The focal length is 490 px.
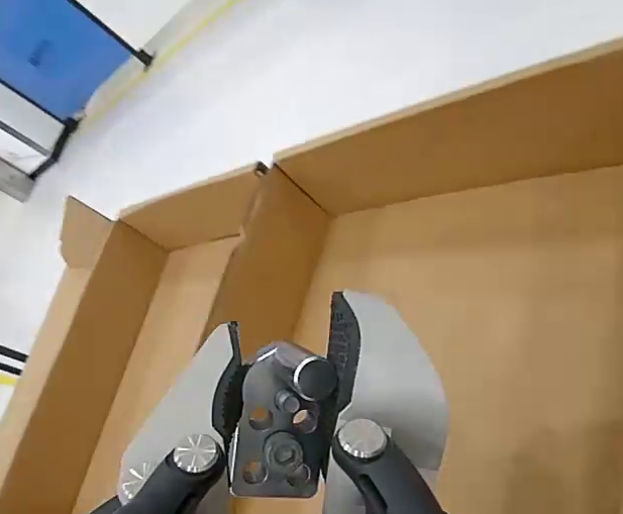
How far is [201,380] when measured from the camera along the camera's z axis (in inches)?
4.19

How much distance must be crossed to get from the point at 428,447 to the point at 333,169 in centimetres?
24.6

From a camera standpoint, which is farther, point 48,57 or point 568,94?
point 48,57

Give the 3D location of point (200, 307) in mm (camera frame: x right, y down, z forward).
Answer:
(-99, 42, 445)

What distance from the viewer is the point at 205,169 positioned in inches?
82.17

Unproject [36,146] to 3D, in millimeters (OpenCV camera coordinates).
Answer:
(-1734, -715, 3158)

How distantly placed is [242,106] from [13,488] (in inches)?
74.90

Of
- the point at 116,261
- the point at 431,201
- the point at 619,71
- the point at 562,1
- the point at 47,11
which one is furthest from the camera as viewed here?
the point at 47,11

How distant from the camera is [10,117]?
9.795 ft

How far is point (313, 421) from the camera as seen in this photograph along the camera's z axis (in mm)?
111

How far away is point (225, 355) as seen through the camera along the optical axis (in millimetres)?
115

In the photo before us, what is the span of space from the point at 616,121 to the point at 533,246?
6.7 centimetres

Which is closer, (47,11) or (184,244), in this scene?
(184,244)

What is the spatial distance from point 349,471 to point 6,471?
42.8cm

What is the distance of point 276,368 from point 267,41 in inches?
91.04

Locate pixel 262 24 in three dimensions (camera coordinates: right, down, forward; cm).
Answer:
(-21.8, -107.6, 233.3)

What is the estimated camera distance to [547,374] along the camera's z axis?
0.215 meters

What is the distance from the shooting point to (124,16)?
2916 mm

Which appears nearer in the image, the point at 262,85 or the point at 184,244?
the point at 184,244

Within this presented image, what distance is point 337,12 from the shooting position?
1911 millimetres

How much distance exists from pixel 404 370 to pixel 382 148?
0.216 m

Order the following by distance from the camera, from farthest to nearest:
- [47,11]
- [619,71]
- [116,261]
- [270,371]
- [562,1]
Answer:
[47,11] > [562,1] > [116,261] > [619,71] > [270,371]

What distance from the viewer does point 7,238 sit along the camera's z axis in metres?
3.579
